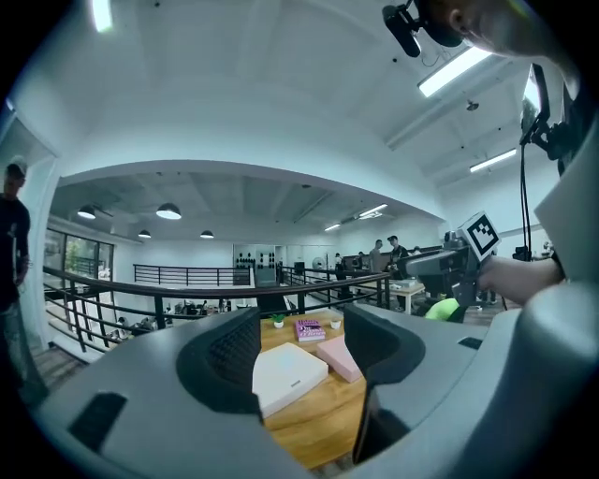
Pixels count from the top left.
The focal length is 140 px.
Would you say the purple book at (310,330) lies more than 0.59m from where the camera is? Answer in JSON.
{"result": true}
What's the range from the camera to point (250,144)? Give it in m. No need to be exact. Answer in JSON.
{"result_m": 1.24}
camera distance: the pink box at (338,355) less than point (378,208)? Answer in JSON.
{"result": true}
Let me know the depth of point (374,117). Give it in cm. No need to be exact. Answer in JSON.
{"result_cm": 185}
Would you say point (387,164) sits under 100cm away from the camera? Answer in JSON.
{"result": false}
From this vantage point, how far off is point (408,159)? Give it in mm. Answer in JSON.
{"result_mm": 2557}
